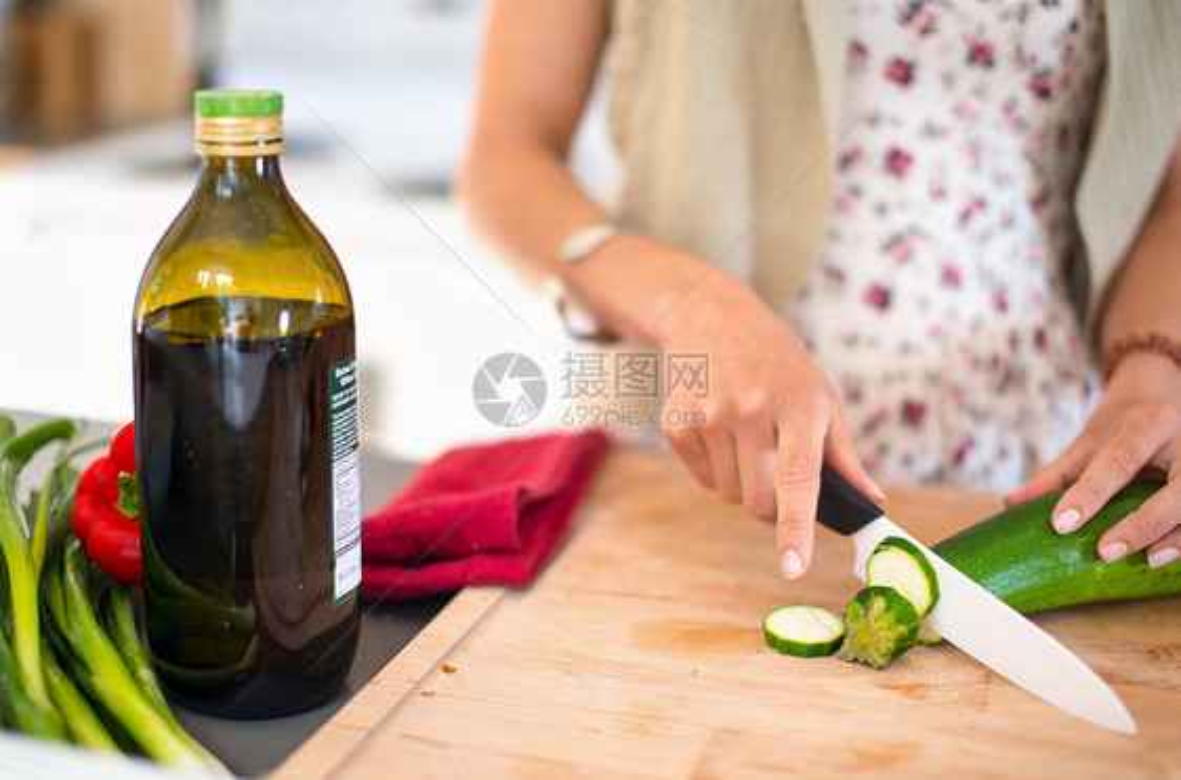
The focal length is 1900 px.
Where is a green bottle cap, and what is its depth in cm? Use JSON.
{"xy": [238, 104], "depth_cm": 83.0}
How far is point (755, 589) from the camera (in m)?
1.06
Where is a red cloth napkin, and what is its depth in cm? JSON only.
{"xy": [478, 516], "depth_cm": 107.2}
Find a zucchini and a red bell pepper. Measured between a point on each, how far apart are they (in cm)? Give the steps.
Zucchini: at (879, 627), depth ~ 96.1 cm
Red bell pepper: at (112, 509), depth ~ 95.0 cm
Offset in the image plane ~ 38.9 cm
Depth offset = 96.1 - 95.0 = 1.1 cm
Straight-line distance = sqrt(offset in the image plane**2 + depth offset**2) = sqrt(38.9**2 + 1.1**2) = 38.9 cm
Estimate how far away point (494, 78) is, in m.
1.28
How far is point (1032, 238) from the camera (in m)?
1.28
